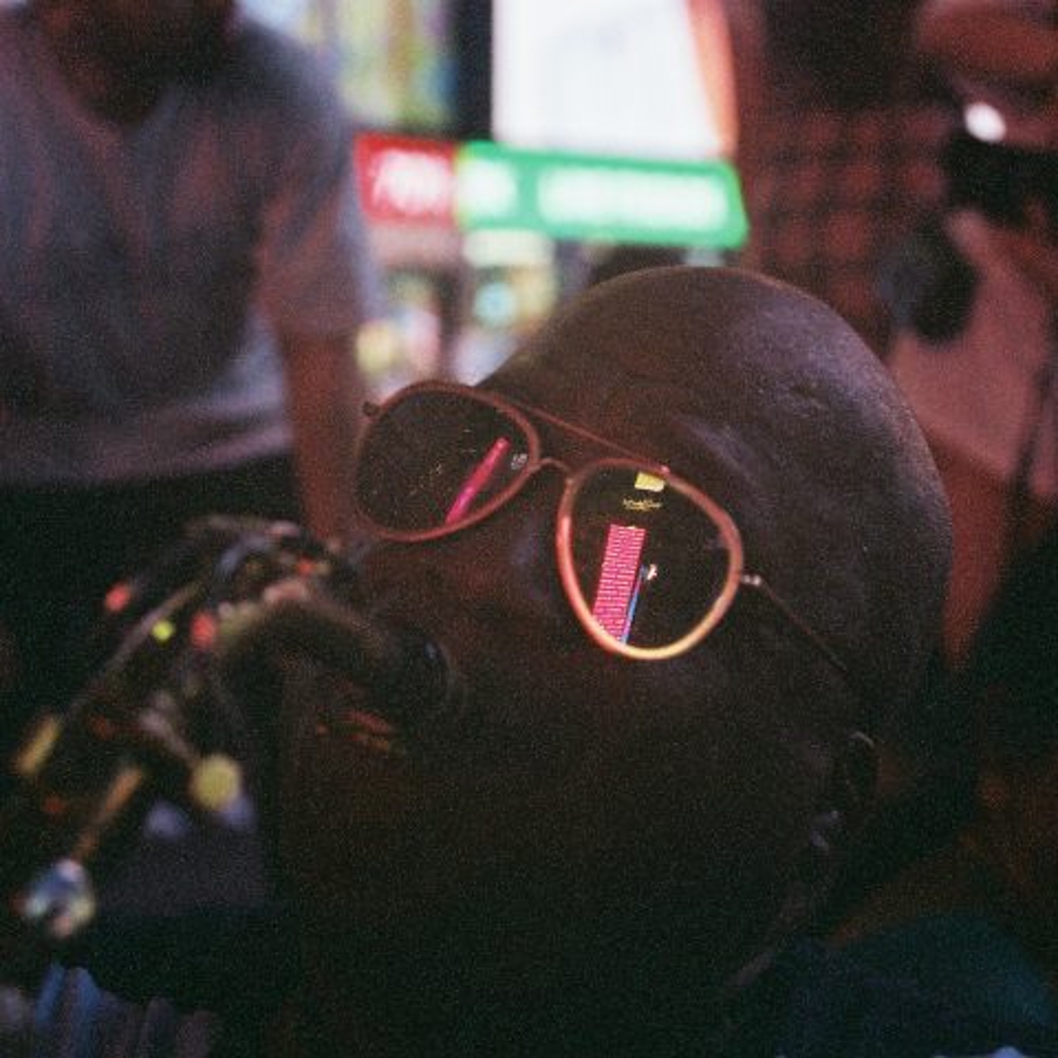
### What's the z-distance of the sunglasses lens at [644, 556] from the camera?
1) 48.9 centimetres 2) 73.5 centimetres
1)

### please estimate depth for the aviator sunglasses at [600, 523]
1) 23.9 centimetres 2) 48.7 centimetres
2)

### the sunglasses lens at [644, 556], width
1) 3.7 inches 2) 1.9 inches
2)

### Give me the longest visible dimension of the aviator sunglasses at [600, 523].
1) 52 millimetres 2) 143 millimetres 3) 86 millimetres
2)

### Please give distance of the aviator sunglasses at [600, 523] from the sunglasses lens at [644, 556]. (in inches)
0.6 inches

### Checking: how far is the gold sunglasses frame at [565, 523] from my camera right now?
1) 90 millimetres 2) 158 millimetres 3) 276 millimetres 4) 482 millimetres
4)

